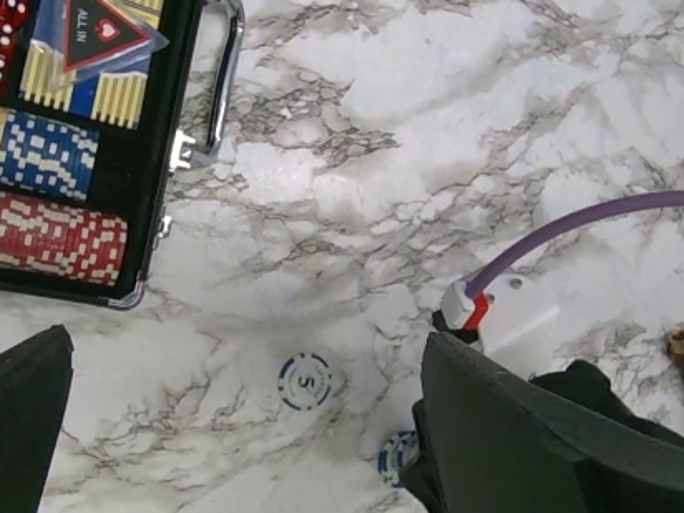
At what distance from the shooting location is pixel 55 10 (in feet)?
1.10

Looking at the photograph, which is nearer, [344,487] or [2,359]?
[2,359]

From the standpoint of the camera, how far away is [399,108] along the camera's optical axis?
484 mm

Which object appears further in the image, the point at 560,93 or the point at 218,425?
the point at 560,93

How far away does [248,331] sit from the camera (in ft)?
1.41

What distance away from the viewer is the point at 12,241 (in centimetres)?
31.7

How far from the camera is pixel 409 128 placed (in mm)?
488

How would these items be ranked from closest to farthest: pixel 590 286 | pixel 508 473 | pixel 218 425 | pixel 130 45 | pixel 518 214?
pixel 508 473, pixel 130 45, pixel 218 425, pixel 518 214, pixel 590 286

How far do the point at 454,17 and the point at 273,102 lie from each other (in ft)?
0.55

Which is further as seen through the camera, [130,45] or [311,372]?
[311,372]

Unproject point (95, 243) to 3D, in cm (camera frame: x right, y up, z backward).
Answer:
(-13.2, 0.7, -33.6)

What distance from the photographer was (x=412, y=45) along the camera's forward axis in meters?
0.49

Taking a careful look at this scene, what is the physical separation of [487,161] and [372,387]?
198 millimetres

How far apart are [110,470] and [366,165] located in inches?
10.54

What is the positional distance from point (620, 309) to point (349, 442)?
287mm

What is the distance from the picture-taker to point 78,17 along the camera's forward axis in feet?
1.11

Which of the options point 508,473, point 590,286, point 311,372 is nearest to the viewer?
point 508,473

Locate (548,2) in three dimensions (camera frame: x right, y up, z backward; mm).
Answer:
(167, 207, -550)

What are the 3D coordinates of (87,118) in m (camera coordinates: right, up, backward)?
(-0.143, 0.077, -0.352)

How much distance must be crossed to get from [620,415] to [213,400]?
0.841 ft

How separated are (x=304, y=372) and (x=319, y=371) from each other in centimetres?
1.1

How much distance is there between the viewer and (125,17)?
1.152 feet

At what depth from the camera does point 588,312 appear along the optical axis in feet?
1.91
